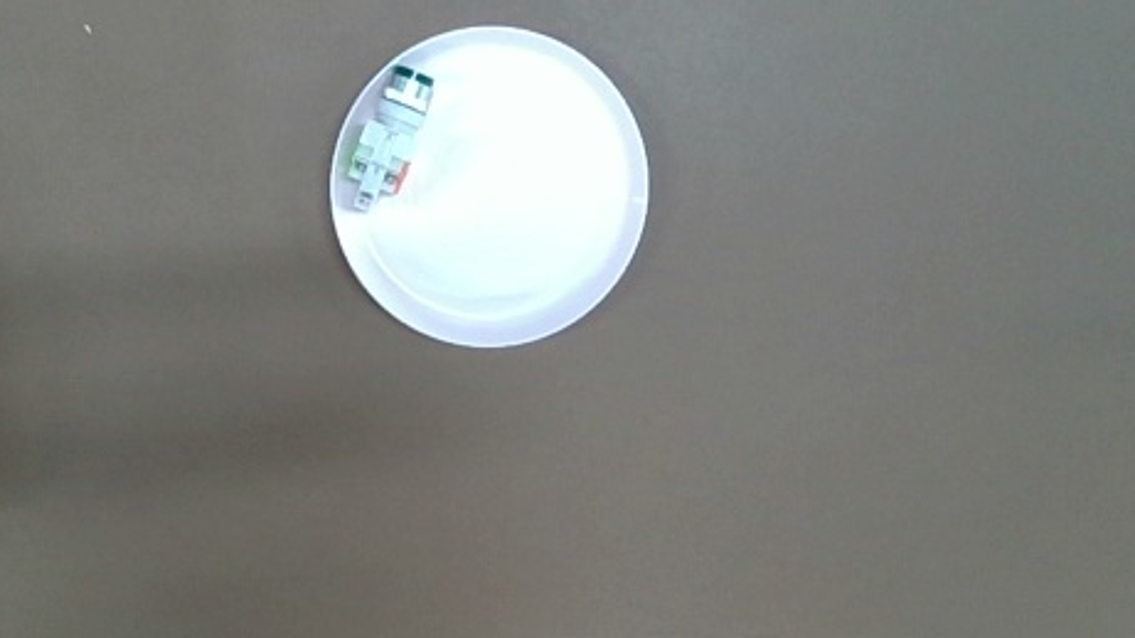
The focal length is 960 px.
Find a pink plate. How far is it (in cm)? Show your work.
Position in the image: (537, 272)
Endpoints: (328, 188), (648, 188)
Size in pixels = 648 - 328 = 320 px
Physical size ≈ 18.6 cm
Depth = focal length × physical size / size in pixels = 960 × 18.6 / 320 = 55.8 cm
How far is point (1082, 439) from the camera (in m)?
0.59
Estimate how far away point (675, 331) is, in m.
0.58
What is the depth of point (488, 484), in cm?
60.3
